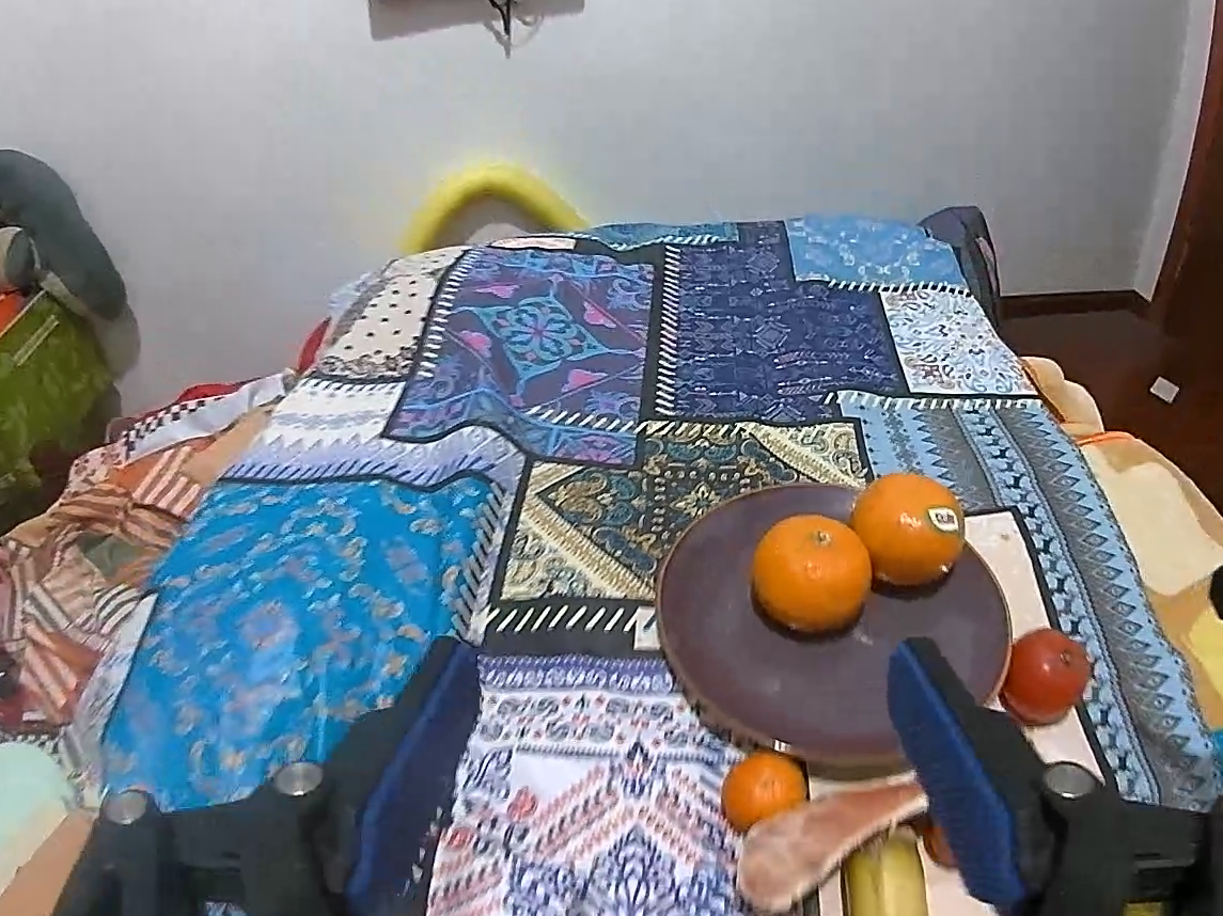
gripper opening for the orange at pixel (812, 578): 2.4 in
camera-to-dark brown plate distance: 12.1 in
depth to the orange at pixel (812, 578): 12.6 in
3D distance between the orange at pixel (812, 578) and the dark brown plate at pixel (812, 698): 2.4 in
